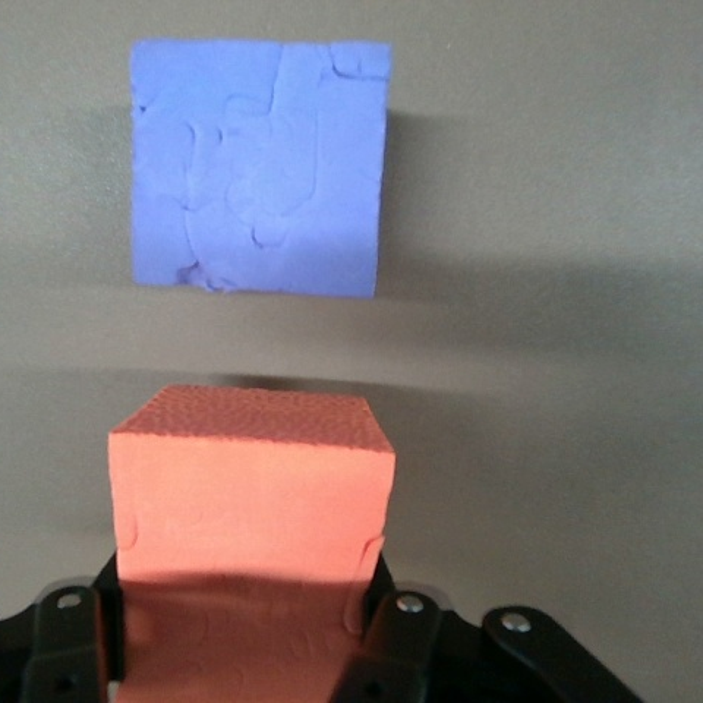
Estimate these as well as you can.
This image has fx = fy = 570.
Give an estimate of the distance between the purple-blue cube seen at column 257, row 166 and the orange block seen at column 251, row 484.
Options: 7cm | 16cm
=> 7cm
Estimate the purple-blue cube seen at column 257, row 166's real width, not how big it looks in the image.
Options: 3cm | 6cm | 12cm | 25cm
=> 6cm
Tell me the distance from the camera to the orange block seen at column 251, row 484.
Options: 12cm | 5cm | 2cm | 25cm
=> 12cm
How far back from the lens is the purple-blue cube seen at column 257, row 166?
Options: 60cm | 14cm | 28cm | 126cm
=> 14cm
